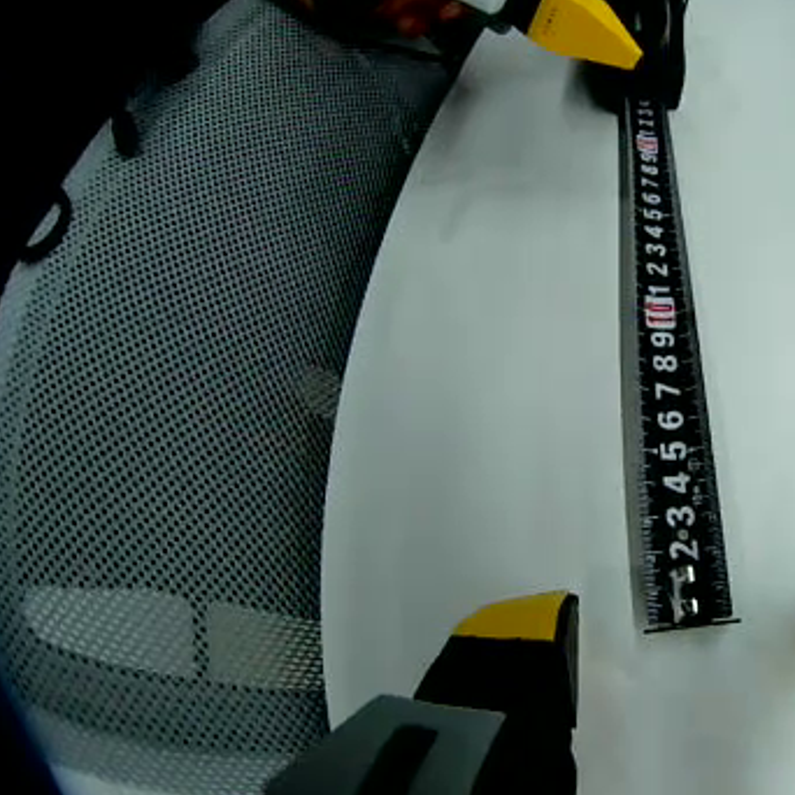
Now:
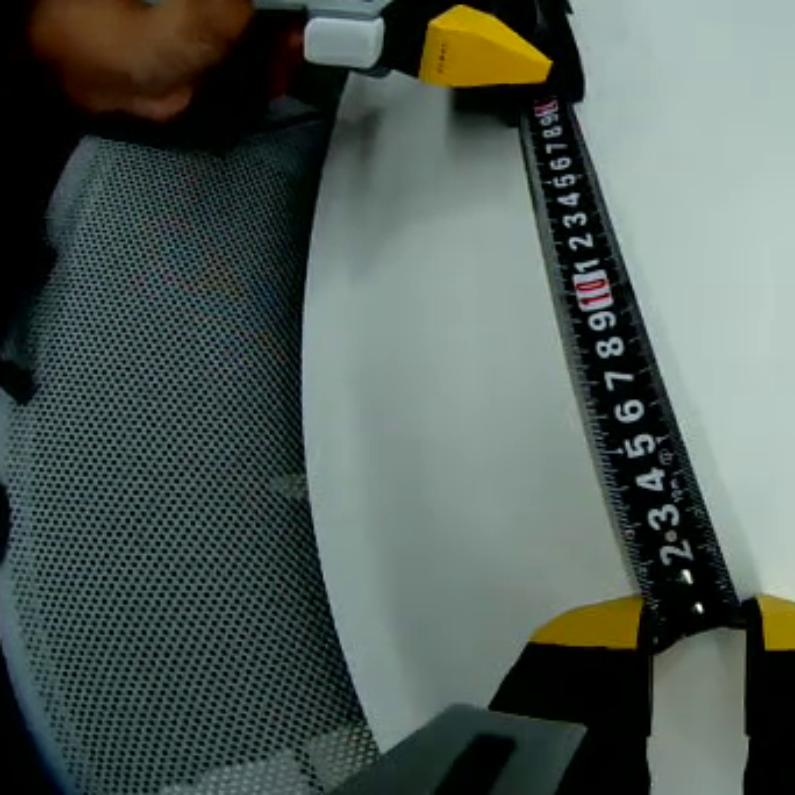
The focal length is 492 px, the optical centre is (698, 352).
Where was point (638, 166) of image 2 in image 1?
[710, 169]
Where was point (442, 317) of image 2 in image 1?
[522, 236]
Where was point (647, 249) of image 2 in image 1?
[703, 227]
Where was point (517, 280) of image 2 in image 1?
[593, 224]
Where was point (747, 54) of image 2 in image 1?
out of view
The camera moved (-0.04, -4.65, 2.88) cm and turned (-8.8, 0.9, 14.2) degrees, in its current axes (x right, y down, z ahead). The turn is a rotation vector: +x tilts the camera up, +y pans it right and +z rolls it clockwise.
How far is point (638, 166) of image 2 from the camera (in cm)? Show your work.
Same point in image 1: (710, 169)
Lens distortion: too large to triangulate
Estimated depth ~ 17.5 cm
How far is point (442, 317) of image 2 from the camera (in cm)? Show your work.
Same point in image 1: (522, 236)
Lens distortion: too large to triangulate
Estimated depth ~ 16.0 cm
